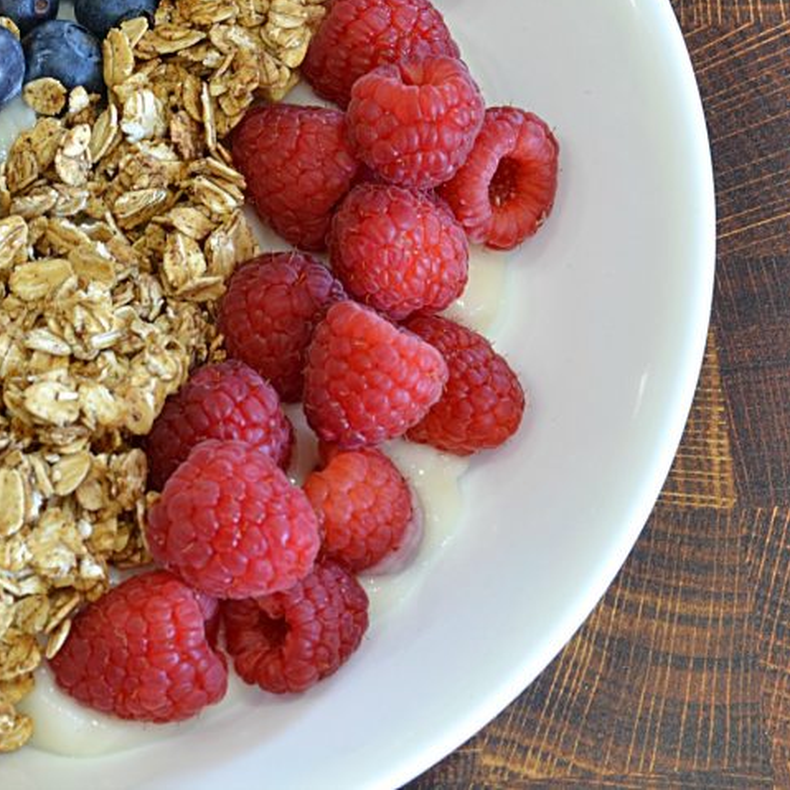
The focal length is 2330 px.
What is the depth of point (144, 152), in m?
0.332
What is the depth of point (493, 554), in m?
0.325
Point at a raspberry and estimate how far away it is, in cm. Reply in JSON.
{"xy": [144, 652], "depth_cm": 30.7}
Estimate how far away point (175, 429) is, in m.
0.319
